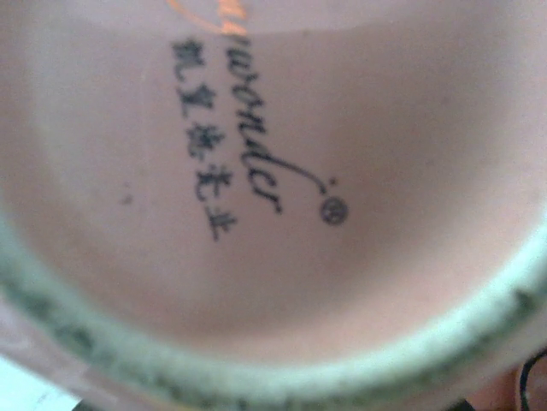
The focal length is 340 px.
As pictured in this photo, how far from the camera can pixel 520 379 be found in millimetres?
138

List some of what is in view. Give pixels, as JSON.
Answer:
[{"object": "pink mug", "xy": [282, 171]}]
